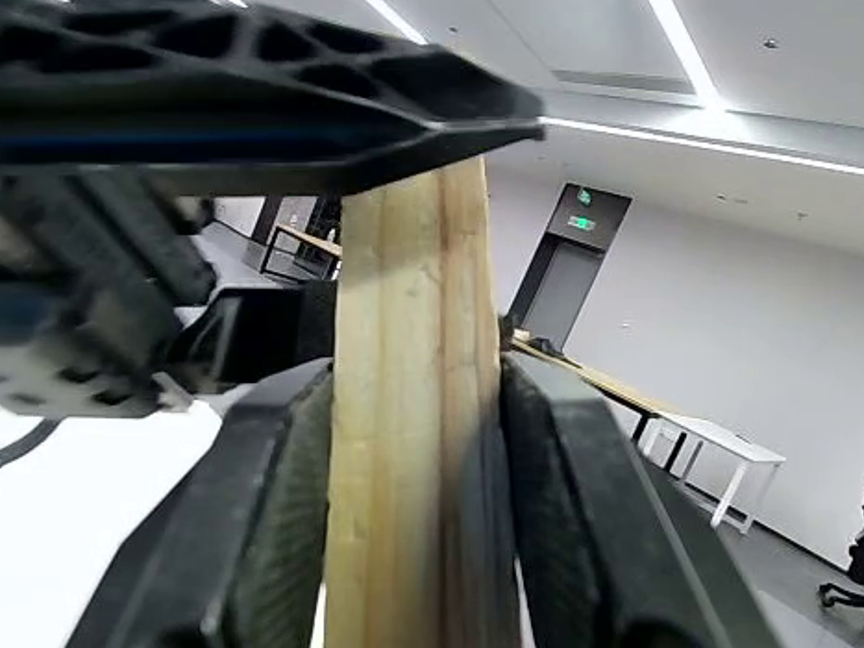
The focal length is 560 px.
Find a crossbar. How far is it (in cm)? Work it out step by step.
Pixel: (411, 452)
Opposite edges: (332, 433), (498, 433)
Size in the image = 498 − 332 = 166 px
Real size ≈ 2.5 cm
Depth = focal length × real size / size in the image = 560 × 2.5 / 166 = 8.4 cm
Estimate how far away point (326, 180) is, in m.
0.09
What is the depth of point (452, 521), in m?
0.08
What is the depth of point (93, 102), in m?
0.08
